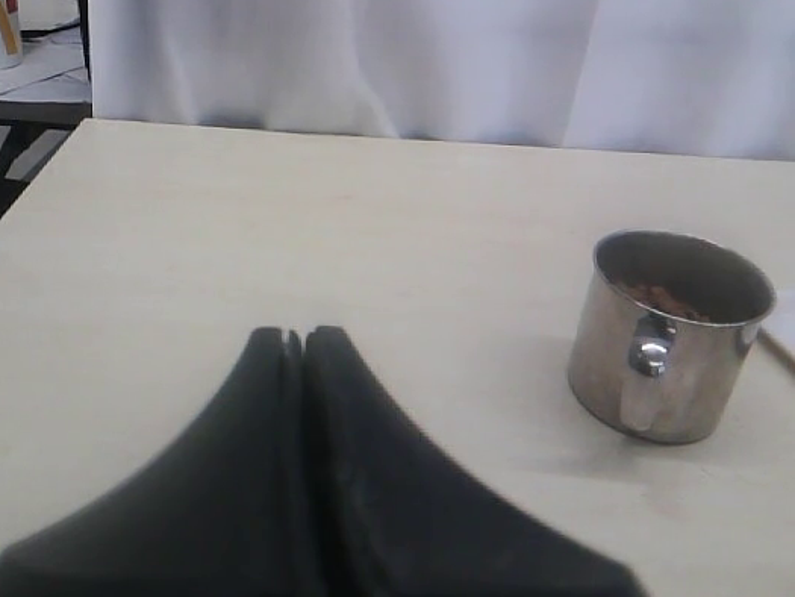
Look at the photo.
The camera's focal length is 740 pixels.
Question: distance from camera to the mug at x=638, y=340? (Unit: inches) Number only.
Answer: 13

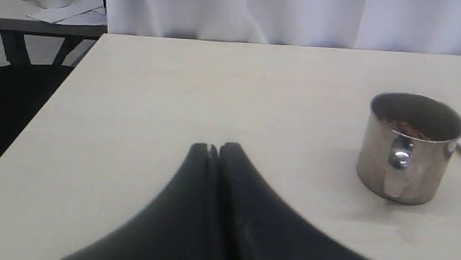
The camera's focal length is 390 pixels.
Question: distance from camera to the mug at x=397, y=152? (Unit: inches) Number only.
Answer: 13

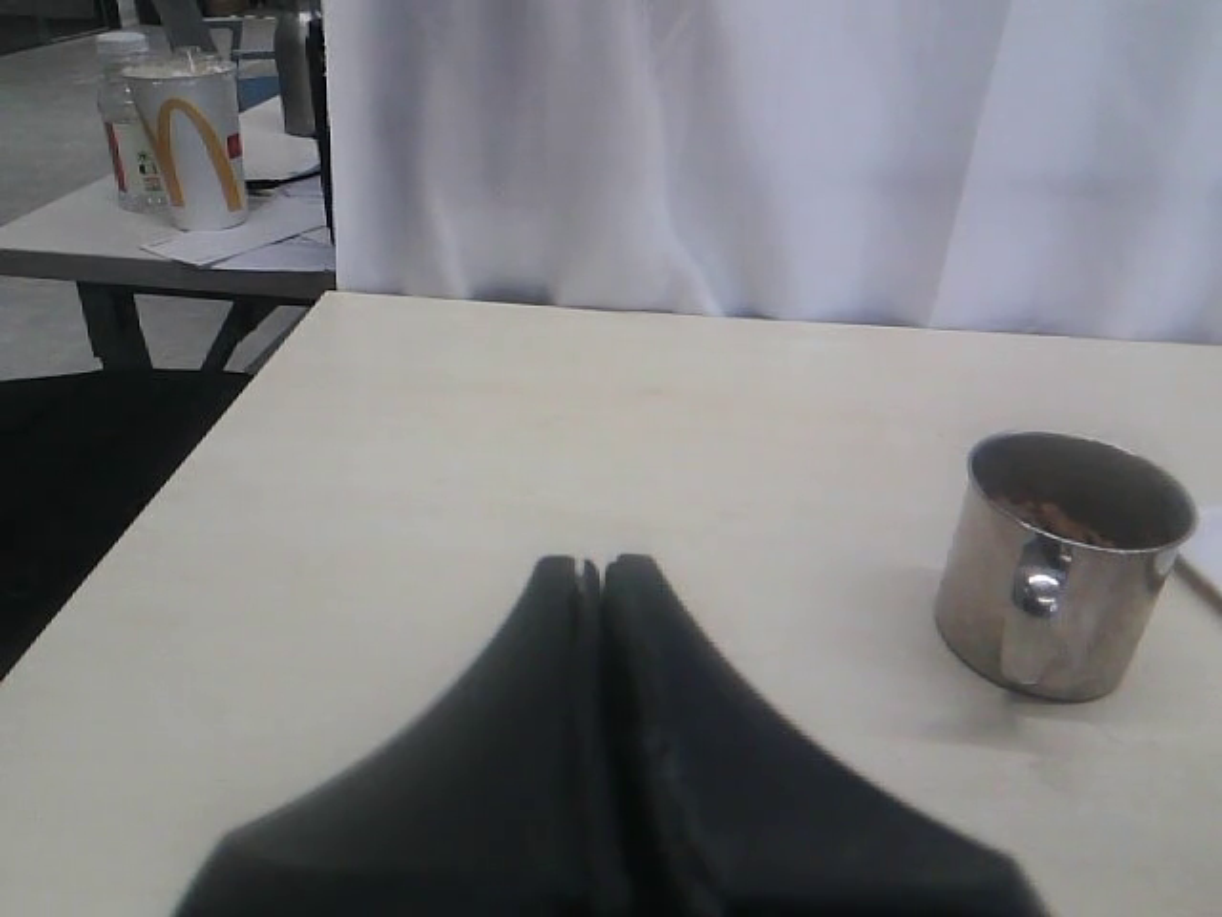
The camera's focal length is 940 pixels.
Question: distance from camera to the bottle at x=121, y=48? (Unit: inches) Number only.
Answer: 35

